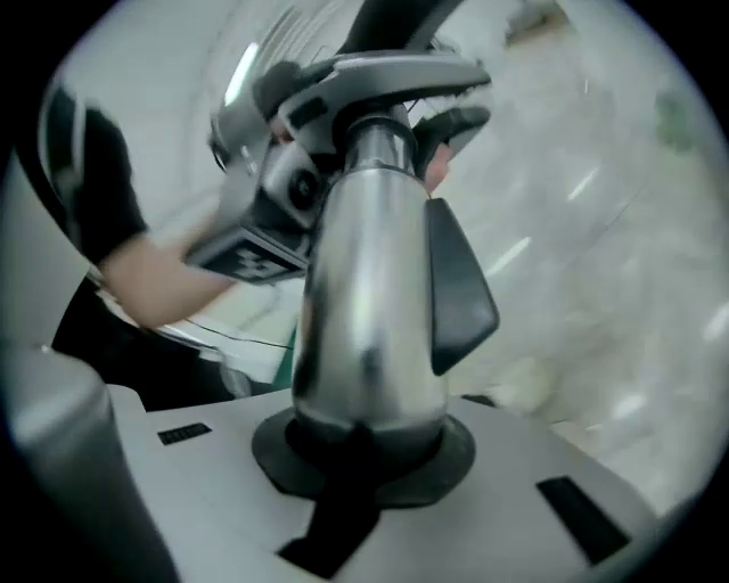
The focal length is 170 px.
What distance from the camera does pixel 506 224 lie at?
1.608 ft

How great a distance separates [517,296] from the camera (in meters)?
0.395

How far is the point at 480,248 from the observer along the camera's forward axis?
1.898 ft

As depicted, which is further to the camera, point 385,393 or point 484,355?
point 484,355

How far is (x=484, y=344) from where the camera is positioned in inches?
17.41

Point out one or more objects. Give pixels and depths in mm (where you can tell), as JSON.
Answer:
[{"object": "chrome wand", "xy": [370, 306], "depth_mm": 50}, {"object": "black catch", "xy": [463, 297]}]

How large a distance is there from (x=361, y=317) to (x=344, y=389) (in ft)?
0.075

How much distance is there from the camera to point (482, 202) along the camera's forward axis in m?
0.629

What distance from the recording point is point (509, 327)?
1.279 ft

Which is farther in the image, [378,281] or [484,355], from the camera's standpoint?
[484,355]

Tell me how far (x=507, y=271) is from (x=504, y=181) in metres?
0.427

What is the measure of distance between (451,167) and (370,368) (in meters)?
1.390

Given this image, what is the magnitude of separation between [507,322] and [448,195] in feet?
2.772

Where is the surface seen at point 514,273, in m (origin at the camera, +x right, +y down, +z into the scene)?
(0.434, -0.054, 0.423)

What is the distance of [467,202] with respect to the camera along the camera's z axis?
2.381 feet

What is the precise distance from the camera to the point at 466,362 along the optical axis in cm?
47.4

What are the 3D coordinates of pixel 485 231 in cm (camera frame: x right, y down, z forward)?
(45.3, -23.3, 57.2)

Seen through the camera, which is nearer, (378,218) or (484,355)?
(378,218)
